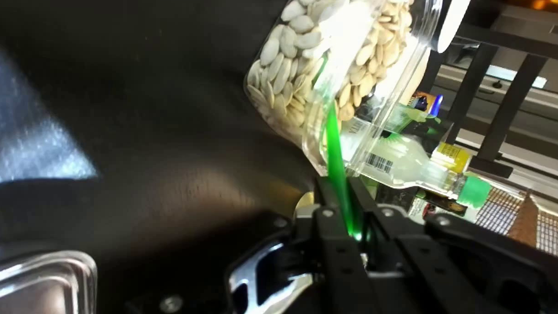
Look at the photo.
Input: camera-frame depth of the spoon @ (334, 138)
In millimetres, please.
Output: Somewhere near 173 mm.
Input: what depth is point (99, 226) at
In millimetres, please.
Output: Roughly 170 mm from the viewpoint.
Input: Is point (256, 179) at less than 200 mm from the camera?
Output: nope
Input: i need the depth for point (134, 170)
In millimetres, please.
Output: 174 mm or so.
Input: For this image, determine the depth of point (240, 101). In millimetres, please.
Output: Somewhere near 228 mm.
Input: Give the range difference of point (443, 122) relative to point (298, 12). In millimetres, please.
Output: Roughly 234 mm.
